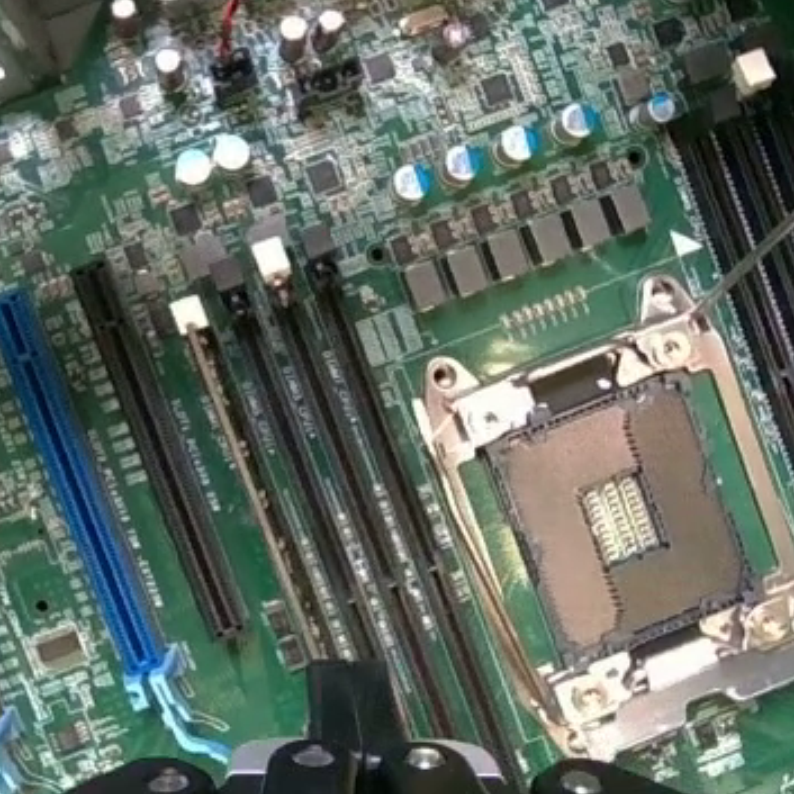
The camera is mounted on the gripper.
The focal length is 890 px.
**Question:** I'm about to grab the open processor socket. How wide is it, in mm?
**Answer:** 77 millimeters

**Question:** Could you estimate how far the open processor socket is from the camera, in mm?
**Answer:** 214 millimeters

